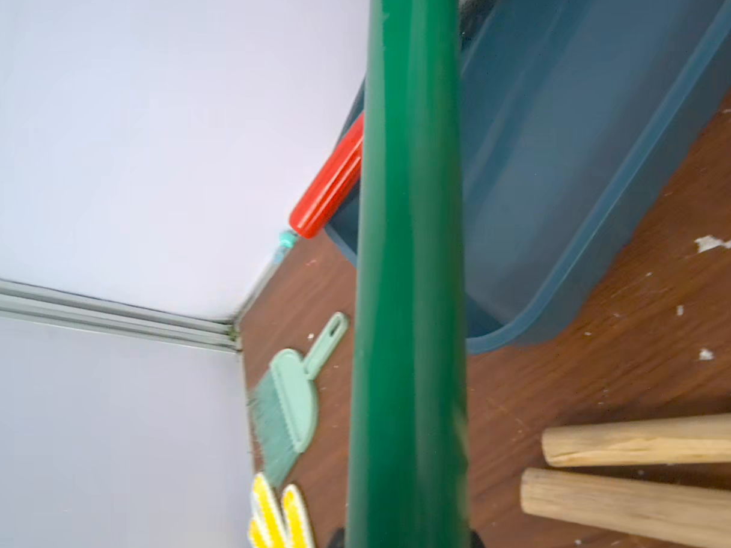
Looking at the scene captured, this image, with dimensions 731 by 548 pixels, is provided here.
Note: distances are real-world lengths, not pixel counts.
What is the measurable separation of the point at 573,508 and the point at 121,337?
0.576m

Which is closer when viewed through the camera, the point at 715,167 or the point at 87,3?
the point at 715,167

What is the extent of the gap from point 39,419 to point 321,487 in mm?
327

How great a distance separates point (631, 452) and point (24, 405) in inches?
22.62

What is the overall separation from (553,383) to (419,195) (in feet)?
0.671

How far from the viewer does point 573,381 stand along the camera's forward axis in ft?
0.741

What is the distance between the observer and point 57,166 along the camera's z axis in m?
0.443

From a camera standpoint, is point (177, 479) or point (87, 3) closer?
point (87, 3)

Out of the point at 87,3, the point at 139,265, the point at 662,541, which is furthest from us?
the point at 139,265

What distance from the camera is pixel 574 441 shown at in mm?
199

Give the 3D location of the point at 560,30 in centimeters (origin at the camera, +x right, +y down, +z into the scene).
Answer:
(13.9, -16.0, 29.0)

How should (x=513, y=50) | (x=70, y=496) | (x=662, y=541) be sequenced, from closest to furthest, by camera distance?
1. (x=662, y=541)
2. (x=513, y=50)
3. (x=70, y=496)

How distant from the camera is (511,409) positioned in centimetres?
25.1

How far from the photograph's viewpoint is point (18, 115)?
404 millimetres

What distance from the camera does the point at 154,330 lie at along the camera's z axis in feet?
1.957

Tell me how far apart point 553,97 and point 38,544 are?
58.2 cm

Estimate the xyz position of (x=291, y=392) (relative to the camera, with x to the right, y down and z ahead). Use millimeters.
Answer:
(-79, 124, 448)

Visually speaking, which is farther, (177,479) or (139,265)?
(139,265)

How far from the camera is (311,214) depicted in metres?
0.321

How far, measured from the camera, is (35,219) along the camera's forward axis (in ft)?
1.562

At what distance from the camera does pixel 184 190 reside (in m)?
0.496

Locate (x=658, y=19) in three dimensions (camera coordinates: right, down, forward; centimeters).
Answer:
(17.6, -14.1, 24.0)

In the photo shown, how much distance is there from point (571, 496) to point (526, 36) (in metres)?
0.299
